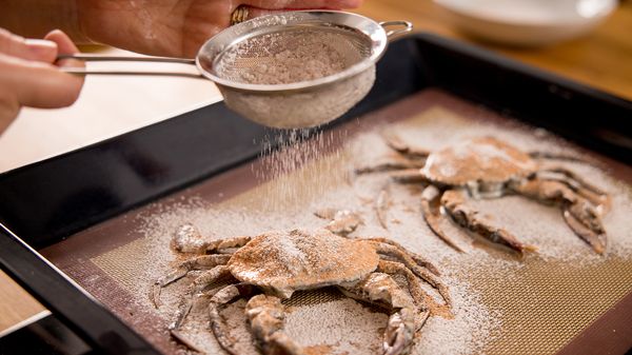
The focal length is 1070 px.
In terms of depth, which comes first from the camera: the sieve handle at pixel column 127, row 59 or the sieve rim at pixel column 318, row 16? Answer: the sieve handle
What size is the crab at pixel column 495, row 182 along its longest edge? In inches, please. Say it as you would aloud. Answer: five inches
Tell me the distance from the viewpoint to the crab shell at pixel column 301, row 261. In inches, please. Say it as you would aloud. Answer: eighteen inches
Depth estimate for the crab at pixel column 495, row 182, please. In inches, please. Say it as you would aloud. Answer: twenty-one inches
